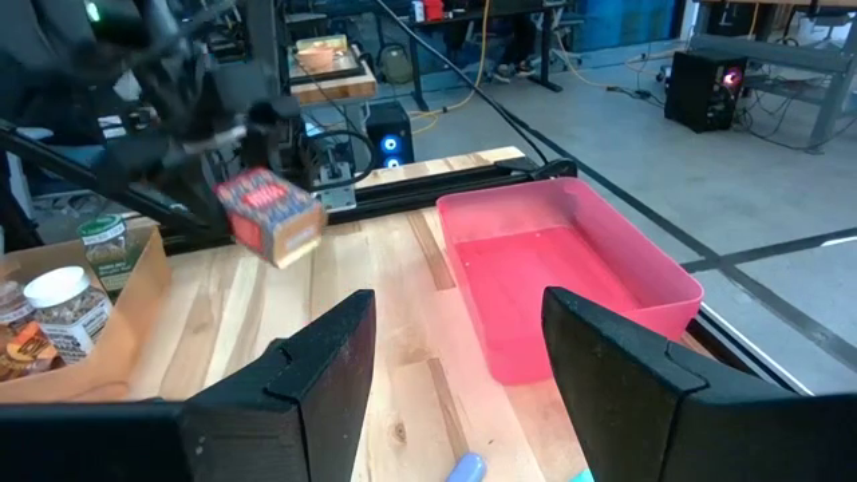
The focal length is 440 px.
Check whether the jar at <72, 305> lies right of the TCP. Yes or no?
No

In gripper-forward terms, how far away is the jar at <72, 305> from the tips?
About 24.5 centimetres

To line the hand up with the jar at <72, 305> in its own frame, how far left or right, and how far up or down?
Left: 33.0 centimetres / down: 13.3 centimetres

